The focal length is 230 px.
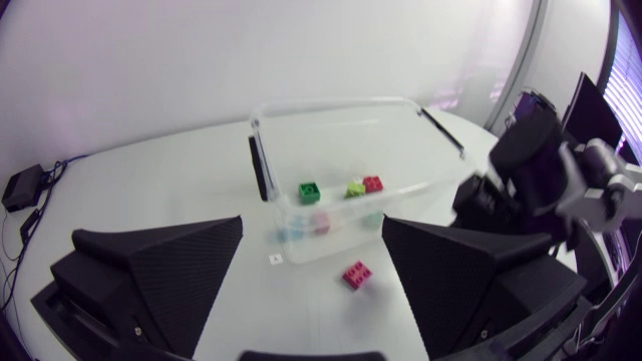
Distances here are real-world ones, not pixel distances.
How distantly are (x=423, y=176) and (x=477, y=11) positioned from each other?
2.736 feet

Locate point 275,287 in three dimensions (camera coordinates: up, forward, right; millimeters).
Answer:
(-179, 291, -52)

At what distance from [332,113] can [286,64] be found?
0.280 metres

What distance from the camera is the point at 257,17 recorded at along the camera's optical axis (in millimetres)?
412

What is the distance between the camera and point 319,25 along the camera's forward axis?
1.573 feet

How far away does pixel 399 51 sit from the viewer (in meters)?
0.619

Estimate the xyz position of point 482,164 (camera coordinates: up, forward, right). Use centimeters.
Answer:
(-0.4, 57.1, 53.7)

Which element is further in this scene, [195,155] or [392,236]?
[195,155]

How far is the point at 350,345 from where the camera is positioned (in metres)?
0.235

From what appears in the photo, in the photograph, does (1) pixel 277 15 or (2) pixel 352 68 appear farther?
(2) pixel 352 68

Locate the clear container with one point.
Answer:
(331, 103)

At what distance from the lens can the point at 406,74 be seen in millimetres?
699

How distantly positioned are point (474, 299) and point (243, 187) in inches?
16.33

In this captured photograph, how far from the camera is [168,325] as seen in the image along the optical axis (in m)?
0.044

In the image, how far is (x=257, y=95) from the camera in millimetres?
556

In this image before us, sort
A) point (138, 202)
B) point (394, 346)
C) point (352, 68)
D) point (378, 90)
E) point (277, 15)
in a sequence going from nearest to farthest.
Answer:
1. point (394, 346)
2. point (138, 202)
3. point (277, 15)
4. point (352, 68)
5. point (378, 90)

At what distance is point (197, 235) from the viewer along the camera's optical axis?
66mm

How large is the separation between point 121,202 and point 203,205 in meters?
0.193
